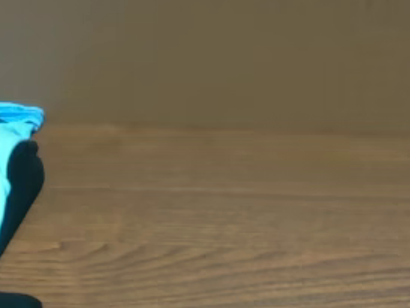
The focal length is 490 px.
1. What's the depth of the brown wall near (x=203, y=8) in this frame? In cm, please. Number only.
54.9
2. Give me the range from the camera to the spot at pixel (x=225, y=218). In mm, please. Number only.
442
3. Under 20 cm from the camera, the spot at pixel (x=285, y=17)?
no
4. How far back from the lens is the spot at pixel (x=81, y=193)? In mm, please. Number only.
460
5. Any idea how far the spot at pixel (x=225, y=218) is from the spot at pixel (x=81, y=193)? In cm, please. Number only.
14.0
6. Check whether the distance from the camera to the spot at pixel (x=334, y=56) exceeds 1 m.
no
